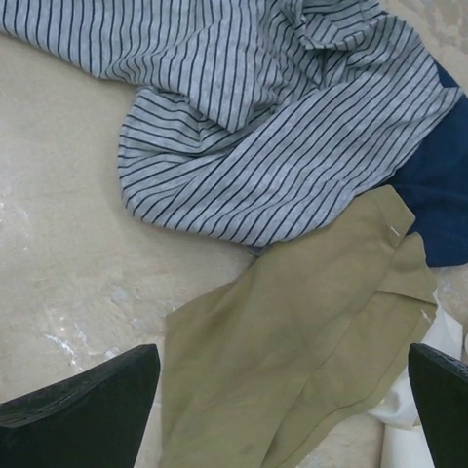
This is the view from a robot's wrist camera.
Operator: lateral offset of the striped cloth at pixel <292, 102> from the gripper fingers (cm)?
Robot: right 0.6 centimeters
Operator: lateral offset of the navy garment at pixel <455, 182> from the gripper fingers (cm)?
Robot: right 11.8 centimeters
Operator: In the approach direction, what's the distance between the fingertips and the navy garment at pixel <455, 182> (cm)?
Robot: 15.4 centimeters
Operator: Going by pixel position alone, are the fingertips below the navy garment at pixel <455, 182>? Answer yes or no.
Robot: yes
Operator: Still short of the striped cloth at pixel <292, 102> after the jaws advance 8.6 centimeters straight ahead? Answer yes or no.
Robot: yes
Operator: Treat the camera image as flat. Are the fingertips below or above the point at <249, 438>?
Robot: above
